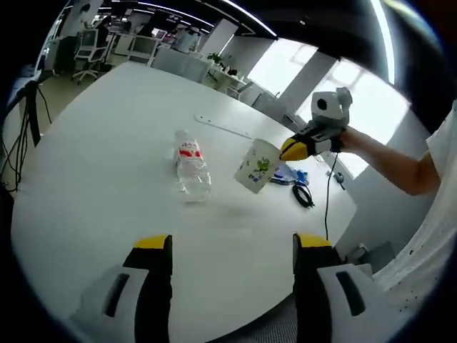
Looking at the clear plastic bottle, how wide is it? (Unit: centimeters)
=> 5.5 cm
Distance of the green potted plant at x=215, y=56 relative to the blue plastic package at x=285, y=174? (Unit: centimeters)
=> 347.9 cm
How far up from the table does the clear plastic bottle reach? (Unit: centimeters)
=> 5.4 cm
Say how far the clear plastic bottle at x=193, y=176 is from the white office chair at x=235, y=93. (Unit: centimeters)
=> 290.9 cm
